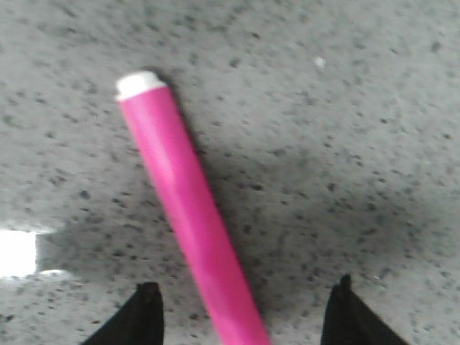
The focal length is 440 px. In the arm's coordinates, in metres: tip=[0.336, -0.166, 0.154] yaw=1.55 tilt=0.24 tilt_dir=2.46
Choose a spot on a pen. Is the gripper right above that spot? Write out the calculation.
Pen: pixel (145, 99)
Where the gripper would land: (232, 279)
Error right in the image ≈ -0.027 m
Error up in the image ≈ 0.054 m
Image right, in the arm's axes = (cos(yaw), sin(yaw)) = (cos(1.55), sin(1.55)) = (0.021, 1.000)
Image up, in the arm's axes = (-sin(yaw), cos(yaw)) = (-1.000, 0.021)
Move = error right × image right + error up × image up = -0.027 × (0.021, 1.000) + 0.054 × (-1.000, 0.021) = (-0.055, -0.026) m
Goal = tip + move = (0.336, -0.166) + (-0.055, -0.026) = (0.281, -0.192) m
Length of the move = √((-0.055)² + (-0.026)²) = 0.061 m
Lined up (within 0.02 m)? 0.061 ≥ 0.02, so no
